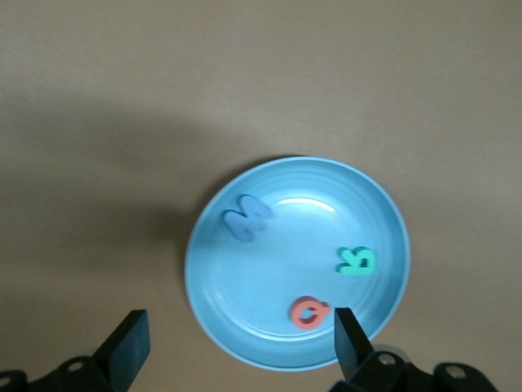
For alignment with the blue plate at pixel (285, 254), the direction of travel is right.
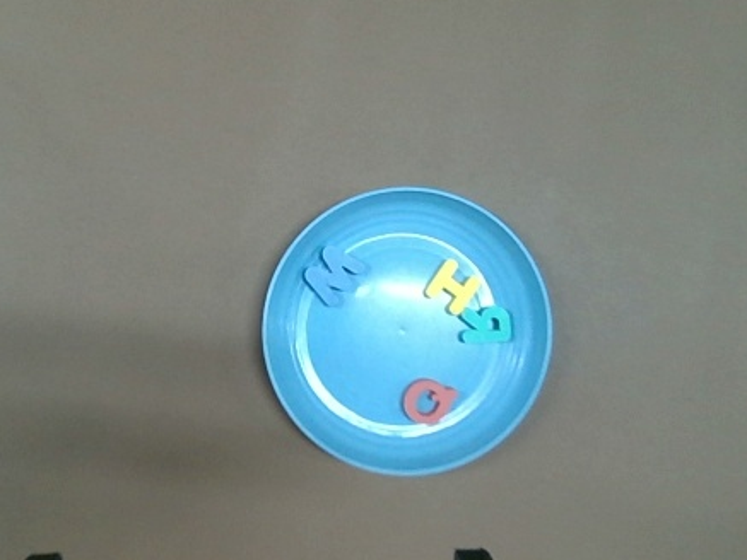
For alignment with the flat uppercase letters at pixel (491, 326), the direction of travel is right.
